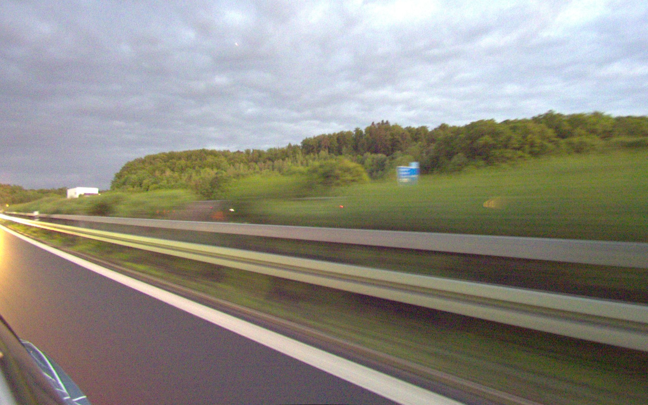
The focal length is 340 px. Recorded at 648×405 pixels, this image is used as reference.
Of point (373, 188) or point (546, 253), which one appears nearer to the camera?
point (546, 253)

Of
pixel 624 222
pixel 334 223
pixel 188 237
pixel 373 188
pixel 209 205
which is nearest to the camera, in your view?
pixel 624 222

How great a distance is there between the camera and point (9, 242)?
50.6 ft

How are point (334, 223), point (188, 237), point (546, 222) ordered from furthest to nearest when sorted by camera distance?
1. point (188, 237)
2. point (334, 223)
3. point (546, 222)

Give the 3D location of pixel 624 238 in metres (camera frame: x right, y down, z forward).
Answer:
(2.39, 0.28, 2.63)

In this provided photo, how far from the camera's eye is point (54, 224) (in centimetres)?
1744

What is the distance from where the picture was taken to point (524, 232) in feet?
10.1

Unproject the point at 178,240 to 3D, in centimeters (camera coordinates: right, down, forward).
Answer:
(-383, 104, 918)

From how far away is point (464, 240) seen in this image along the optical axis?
3.30 metres

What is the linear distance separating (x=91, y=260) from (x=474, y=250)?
10507 millimetres

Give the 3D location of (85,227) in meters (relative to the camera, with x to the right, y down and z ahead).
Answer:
(-9.52, 1.04, 13.74)

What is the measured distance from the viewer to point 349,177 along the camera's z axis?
74241 millimetres

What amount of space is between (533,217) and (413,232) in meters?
1.39

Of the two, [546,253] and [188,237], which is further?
[188,237]

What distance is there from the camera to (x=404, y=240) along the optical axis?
3.75m

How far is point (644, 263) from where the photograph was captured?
248 cm

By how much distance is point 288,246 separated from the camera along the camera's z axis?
846cm

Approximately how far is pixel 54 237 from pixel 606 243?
2163cm

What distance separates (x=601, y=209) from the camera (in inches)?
109

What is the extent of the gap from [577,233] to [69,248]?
15.9 meters

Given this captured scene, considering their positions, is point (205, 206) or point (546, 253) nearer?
point (546, 253)

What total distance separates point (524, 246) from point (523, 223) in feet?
0.75

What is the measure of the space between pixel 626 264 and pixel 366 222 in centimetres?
247
